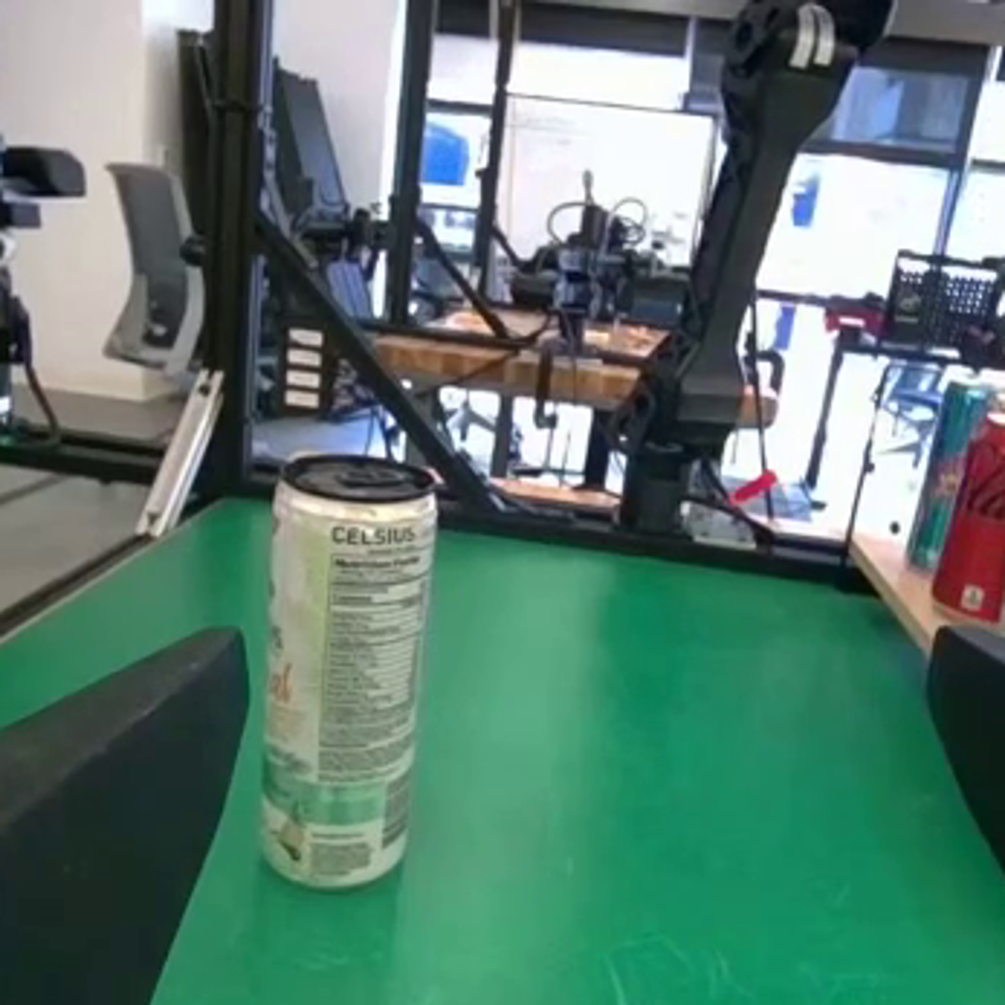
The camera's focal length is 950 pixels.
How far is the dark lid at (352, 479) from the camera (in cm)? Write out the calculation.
True size ≈ 5.1 cm
Endpoints: (285, 479), (430, 479)
Apparent size = 430 − 285 = 145 px
Depth = focal length × true size / apparent size = 950 × 5.1 / 145 = 33.4 cm
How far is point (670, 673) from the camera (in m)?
0.602
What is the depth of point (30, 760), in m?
0.071
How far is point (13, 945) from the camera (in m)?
0.063
